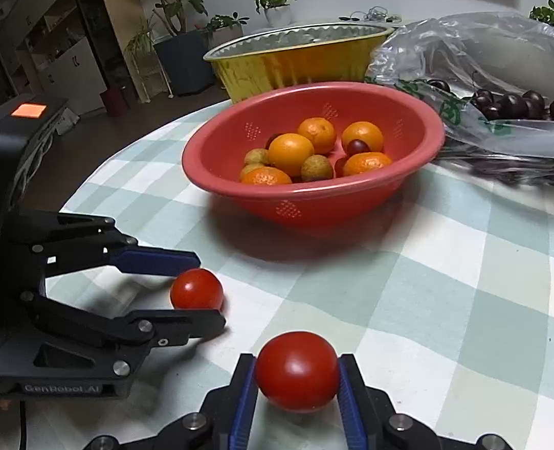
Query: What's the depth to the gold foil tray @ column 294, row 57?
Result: 28.6 centimeters.
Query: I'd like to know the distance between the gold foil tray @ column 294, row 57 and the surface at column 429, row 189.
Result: 18.4 centimeters.
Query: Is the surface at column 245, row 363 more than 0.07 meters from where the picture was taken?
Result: Yes.
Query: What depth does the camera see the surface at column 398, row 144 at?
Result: 24.5 centimeters.
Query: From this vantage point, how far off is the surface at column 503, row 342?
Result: 12.7 centimeters.
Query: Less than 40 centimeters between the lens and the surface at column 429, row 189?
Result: Yes.
